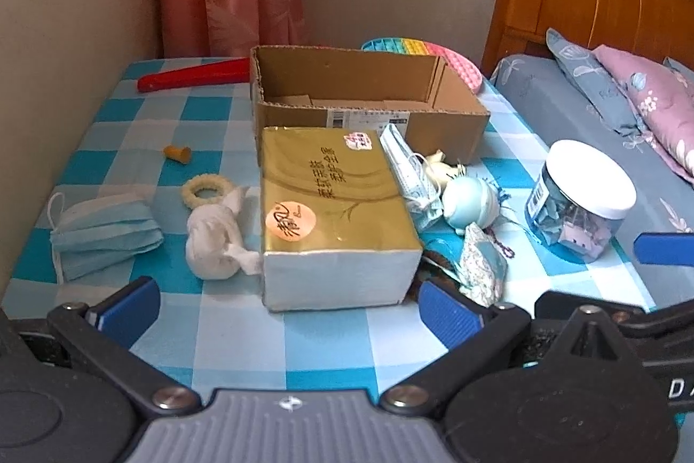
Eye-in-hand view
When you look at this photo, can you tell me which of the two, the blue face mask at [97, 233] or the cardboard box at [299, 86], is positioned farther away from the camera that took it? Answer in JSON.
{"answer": "cardboard box"}
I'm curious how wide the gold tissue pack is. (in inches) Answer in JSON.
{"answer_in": 3.5}
